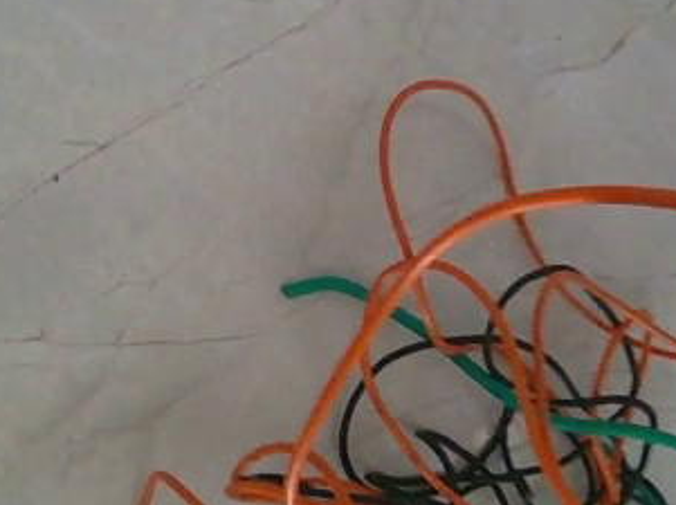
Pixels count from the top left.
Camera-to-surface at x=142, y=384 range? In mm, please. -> 179 mm
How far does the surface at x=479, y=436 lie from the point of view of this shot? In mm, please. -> 206 mm
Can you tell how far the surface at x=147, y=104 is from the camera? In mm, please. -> 177 mm
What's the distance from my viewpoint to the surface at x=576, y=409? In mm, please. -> 211 mm
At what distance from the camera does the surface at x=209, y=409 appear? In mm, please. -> 184 mm
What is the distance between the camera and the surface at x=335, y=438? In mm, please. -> 193 mm
